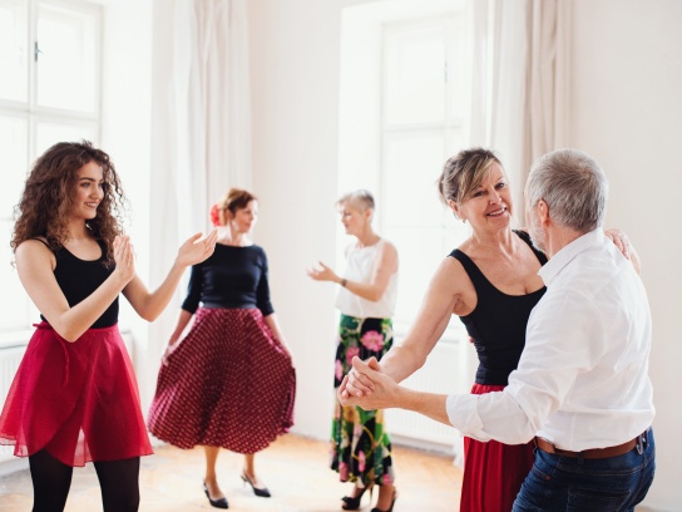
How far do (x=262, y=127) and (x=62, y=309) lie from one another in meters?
3.04

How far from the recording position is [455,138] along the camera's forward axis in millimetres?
4484

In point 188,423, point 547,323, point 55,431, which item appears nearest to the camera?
point 547,323

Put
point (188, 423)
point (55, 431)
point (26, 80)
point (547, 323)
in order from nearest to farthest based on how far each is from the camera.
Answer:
point (547, 323) < point (55, 431) < point (188, 423) < point (26, 80)

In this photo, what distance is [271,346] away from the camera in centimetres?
344

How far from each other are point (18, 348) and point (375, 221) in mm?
2657

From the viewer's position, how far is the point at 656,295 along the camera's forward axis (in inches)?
130

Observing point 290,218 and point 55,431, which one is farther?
point 290,218

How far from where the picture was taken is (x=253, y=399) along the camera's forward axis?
3.35 meters

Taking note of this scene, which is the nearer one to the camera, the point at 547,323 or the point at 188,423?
the point at 547,323

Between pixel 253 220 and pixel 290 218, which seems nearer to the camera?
pixel 253 220

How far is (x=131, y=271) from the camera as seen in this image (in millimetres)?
2074

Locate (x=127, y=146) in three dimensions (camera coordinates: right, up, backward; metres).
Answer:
(-1.54, 0.79, -4.36)

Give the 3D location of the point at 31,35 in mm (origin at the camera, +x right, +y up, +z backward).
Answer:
(-2118, 1508, -4147)

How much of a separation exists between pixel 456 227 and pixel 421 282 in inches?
29.3

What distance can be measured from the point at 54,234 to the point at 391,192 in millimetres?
3045

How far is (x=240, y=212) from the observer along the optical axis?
3468 millimetres

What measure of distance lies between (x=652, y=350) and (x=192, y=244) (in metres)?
2.54

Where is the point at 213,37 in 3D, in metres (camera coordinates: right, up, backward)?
(-0.91, 1.57, -4.35)

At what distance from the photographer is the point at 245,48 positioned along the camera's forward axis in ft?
15.1

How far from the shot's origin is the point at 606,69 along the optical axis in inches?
134

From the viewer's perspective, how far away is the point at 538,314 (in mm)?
1330

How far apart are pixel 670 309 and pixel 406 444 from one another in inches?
79.4
